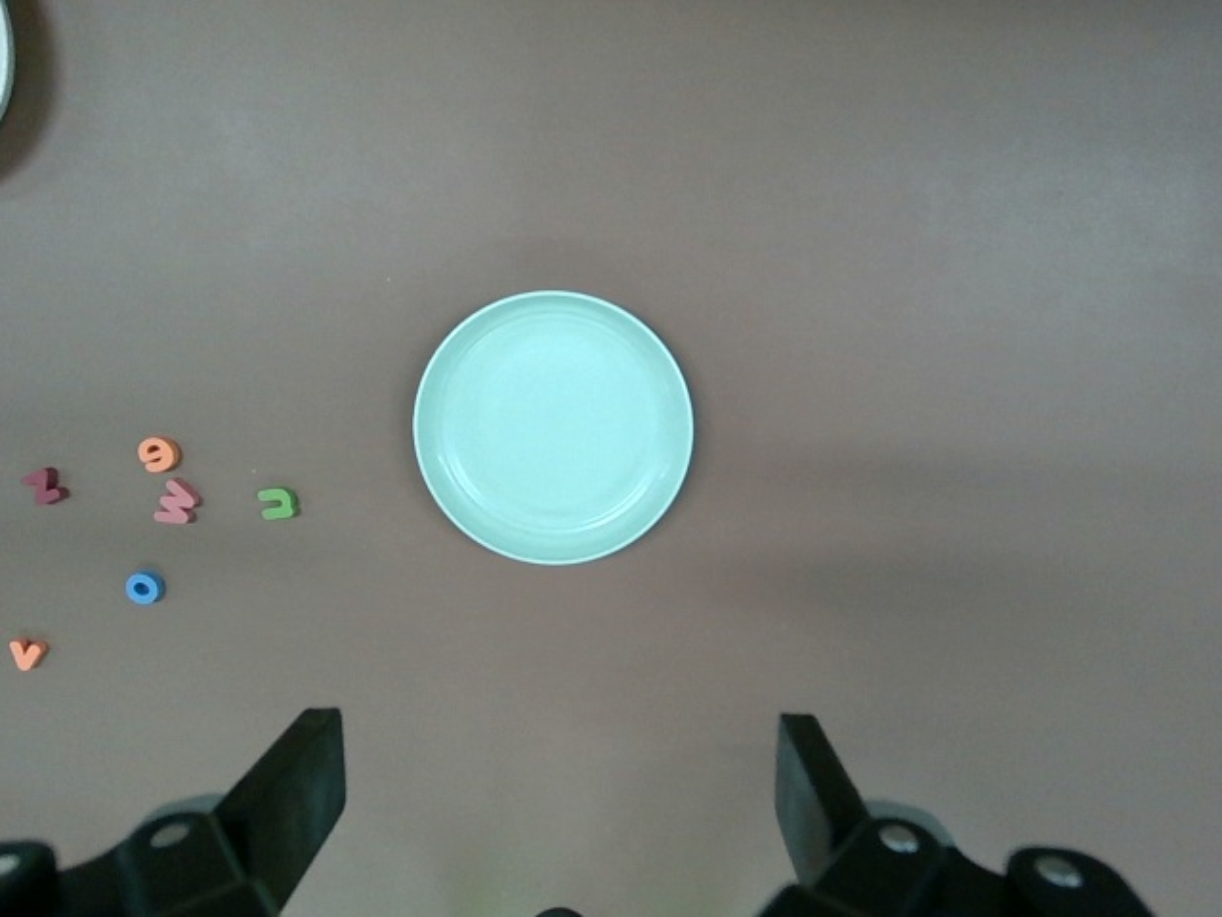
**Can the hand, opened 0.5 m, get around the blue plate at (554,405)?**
Yes

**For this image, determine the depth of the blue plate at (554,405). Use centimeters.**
54.3 cm, roughly.

